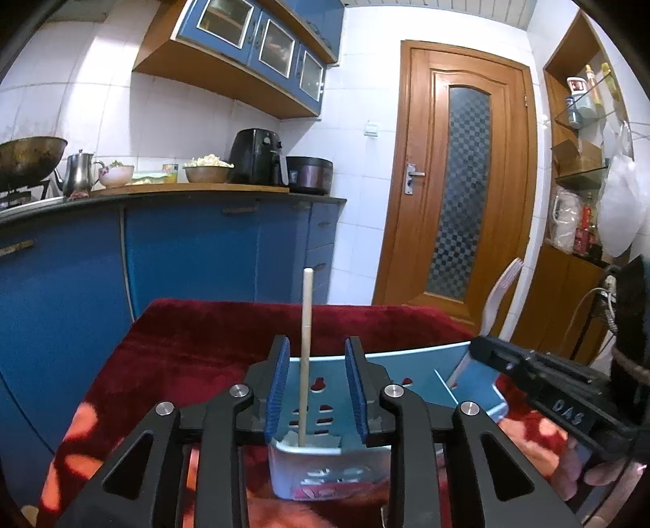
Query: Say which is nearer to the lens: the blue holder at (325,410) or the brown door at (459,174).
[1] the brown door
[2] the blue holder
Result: 2
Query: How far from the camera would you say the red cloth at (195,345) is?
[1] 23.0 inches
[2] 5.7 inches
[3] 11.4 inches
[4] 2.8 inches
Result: 3
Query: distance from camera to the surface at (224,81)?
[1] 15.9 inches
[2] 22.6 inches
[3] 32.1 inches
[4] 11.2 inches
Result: 3
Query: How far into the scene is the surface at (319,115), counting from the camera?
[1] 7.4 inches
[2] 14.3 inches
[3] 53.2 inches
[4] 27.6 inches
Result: 3
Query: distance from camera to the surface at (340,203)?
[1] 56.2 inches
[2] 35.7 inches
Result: 1
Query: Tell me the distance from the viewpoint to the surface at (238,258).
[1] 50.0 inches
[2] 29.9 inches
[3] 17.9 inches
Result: 2
